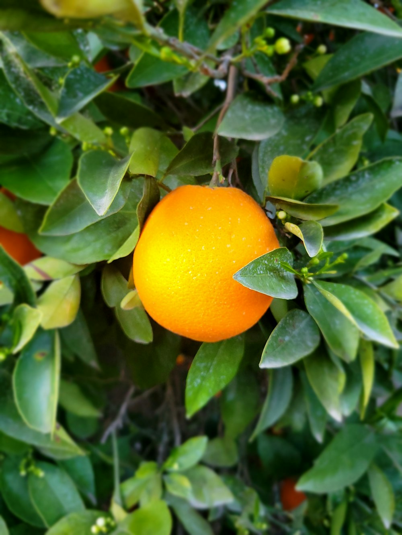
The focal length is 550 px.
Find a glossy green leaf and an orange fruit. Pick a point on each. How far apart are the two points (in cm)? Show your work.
Glossy green leaf: pixel (212, 372), depth ≈ 30.5 cm
Orange fruit: pixel (202, 261), depth ≈ 27.3 cm
Gap across the image ≈ 6.1 cm
Depth gap = 30.5 - 27.3 = 3.2 cm
Distance = √(gap across the image² + depth gap²) = √(6.1² + 3.2²) = 6.9 cm
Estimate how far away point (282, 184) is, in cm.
31.3
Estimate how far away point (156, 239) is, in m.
0.28
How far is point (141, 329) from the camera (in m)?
0.32
